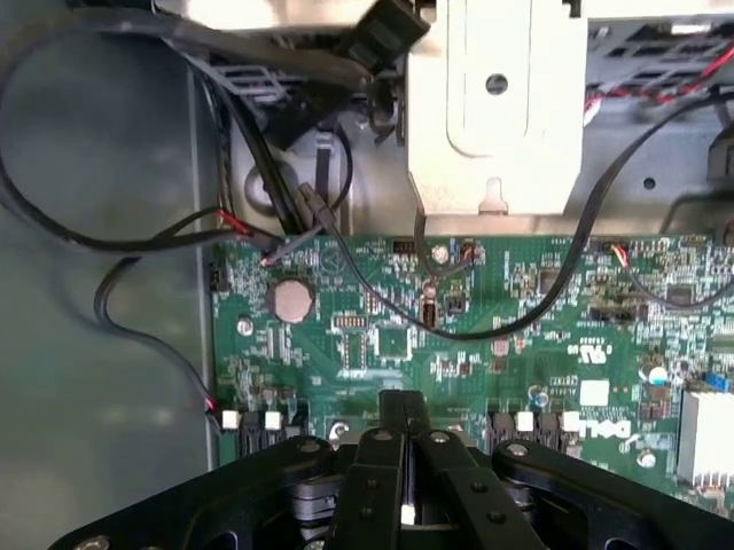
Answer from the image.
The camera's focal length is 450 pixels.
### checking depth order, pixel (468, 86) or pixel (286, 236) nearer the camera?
pixel (468, 86)

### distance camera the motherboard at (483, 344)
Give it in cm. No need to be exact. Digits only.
22

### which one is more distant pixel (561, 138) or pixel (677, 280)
pixel (677, 280)

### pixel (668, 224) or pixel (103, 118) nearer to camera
pixel (103, 118)

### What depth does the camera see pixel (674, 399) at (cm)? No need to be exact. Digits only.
21

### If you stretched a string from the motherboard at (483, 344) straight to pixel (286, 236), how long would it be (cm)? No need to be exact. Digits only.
11

